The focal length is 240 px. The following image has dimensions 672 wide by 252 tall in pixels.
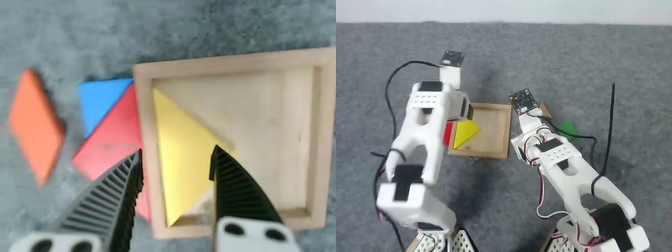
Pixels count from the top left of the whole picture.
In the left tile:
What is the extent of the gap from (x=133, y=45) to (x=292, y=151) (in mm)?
142

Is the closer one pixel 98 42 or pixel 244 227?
pixel 244 227

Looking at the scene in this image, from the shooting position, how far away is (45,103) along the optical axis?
189 millimetres

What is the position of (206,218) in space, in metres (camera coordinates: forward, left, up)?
(0.197, -0.036, -0.078)

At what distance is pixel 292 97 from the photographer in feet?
0.553

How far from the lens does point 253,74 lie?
16.6 cm

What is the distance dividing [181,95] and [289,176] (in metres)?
0.107

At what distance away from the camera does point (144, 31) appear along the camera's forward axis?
0.171 m

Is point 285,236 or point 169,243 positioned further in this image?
point 169,243

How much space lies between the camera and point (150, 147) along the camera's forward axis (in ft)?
0.593

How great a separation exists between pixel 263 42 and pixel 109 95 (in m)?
0.117

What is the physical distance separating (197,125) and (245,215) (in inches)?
3.98

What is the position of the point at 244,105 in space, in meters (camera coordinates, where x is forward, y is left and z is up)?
(0.172, -0.059, 0.014)

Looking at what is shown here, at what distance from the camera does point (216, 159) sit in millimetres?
113

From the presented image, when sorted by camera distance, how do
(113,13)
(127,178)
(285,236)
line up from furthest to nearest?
(113,13), (127,178), (285,236)

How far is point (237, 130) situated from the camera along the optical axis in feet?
0.584

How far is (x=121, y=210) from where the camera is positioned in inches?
3.50
